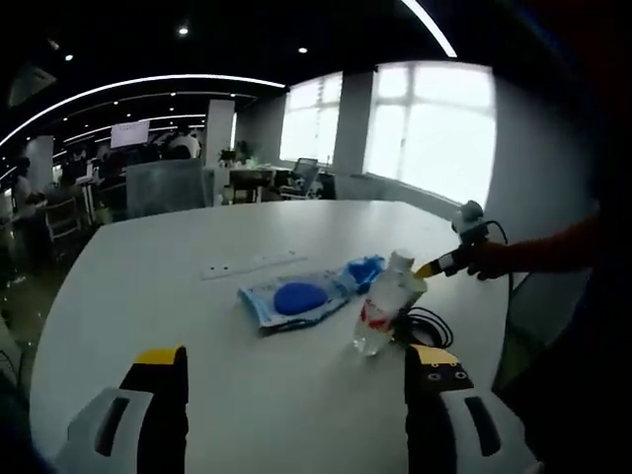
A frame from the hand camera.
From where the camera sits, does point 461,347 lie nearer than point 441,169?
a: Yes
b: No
a
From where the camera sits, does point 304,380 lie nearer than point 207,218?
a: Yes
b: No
a
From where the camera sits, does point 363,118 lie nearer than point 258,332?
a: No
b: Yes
a
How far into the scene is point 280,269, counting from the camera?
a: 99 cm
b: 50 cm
b
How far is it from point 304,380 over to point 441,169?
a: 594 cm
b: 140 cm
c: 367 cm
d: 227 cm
d
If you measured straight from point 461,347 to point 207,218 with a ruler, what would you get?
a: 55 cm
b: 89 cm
b
